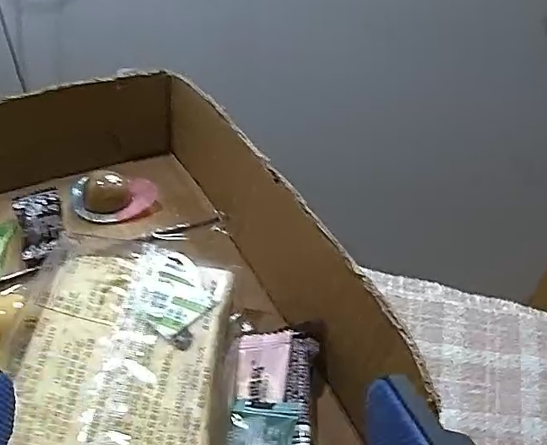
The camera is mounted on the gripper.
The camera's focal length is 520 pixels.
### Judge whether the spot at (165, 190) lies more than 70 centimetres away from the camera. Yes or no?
No.

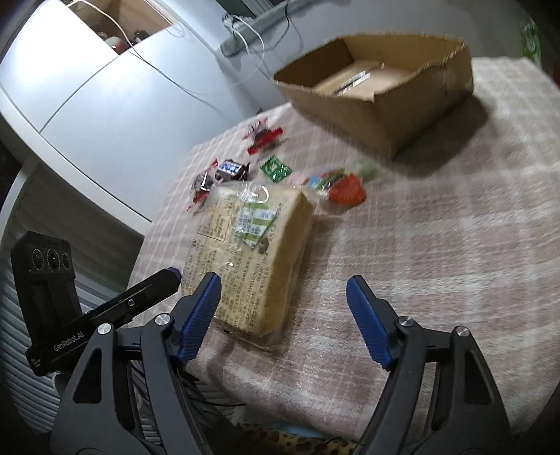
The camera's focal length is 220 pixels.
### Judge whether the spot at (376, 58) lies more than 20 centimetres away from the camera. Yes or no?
Yes.

